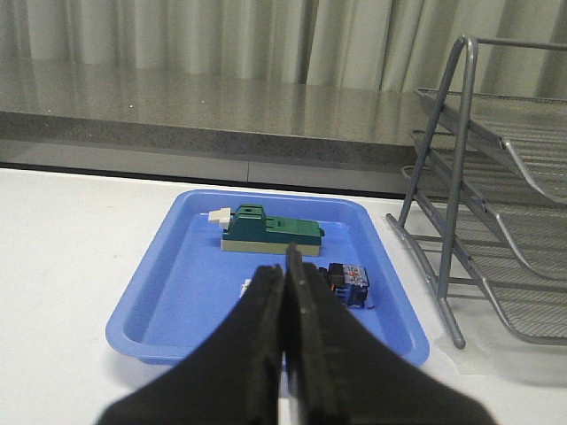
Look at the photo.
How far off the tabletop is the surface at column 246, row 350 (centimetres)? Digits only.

21.9

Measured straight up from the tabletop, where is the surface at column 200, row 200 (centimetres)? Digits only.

2.3

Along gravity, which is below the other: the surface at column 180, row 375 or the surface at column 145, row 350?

surface at column 145, row 350

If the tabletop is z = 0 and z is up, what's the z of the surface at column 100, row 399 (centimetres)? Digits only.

0.0

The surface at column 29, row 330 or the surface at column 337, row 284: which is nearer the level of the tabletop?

surface at column 29, row 330

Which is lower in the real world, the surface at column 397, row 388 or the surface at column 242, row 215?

surface at column 242, row 215

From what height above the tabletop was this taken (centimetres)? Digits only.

27.4

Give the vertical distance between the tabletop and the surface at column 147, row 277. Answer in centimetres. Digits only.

2.8

